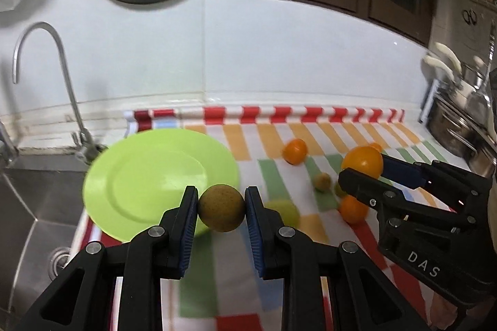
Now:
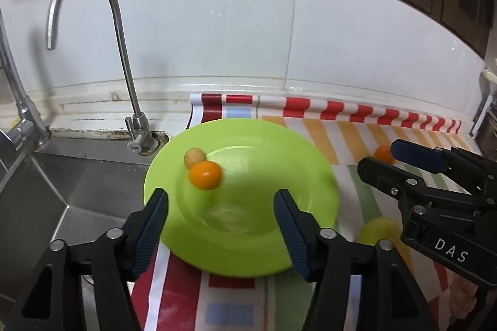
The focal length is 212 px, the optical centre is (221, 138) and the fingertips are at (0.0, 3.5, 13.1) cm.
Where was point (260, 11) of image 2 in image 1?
[174, 37]
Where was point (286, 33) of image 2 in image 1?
[199, 53]
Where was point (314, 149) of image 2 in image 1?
[226, 149]
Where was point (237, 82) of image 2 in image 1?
[163, 98]
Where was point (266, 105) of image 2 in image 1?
[187, 116]
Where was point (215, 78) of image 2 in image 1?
[144, 97]
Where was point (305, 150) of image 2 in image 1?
[216, 151]
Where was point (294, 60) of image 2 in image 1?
[210, 75]
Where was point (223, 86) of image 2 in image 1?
[151, 103]
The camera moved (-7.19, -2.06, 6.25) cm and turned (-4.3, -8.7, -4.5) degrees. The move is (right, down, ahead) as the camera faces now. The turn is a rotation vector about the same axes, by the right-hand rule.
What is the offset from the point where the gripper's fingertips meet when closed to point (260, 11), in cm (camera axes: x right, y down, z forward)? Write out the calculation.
Match in image 1: (174, 37)
Lens distortion: too large to triangulate
Depth by eye ≈ 26.4 cm
Right of the camera ≈ 5.7 cm
Down from the camera ≈ -18.6 cm
Offset = (right, down, depth) − fingertips = (5.7, -18.6, 26.4) − (0.0, 3.5, 13.1) = (5.7, -22.1, 13.3) cm
Between the fingers? no
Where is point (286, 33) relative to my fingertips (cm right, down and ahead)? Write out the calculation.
Match in image 1: (199, 53)
Lens distortion: too large to triangulate
Depth by eye ≈ 28.3 cm
Right of the camera ≈ 9.9 cm
Down from the camera ≈ -16.0 cm
Offset = (right, down, depth) − fingertips = (9.9, -16.0, 28.3) − (0.0, 3.5, 13.1) = (9.9, -19.5, 15.2) cm
Between the fingers? no
